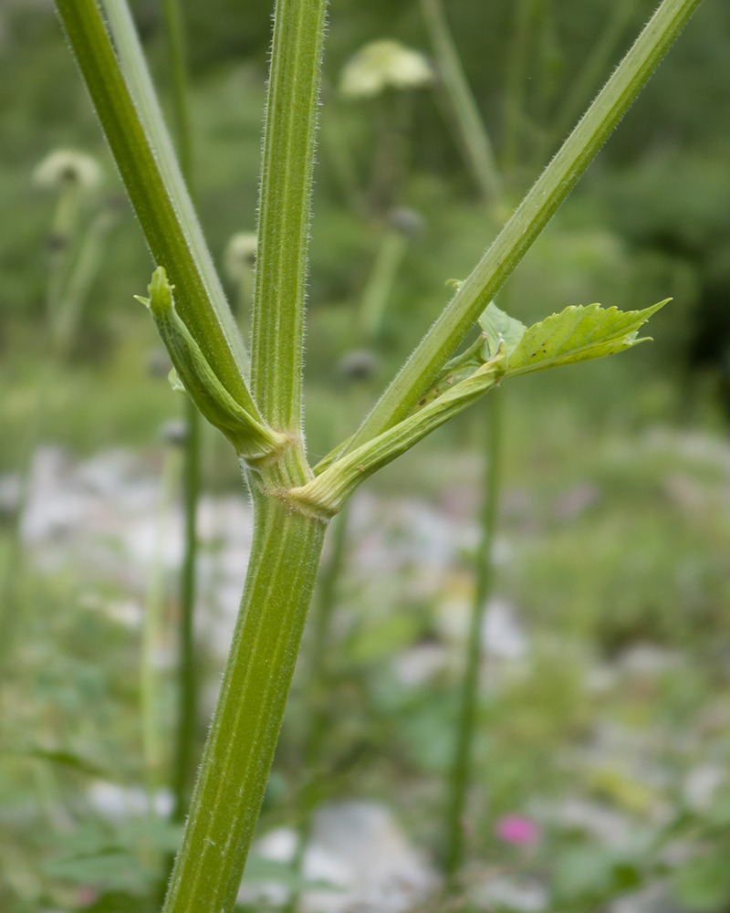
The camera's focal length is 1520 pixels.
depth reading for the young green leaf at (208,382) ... 179 mm
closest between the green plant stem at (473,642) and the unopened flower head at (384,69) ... The green plant stem
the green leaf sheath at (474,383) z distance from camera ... 193 mm
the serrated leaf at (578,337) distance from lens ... 195 mm
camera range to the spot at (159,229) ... 184 mm
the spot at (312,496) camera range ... 191 mm
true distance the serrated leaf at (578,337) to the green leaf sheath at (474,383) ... 15 mm
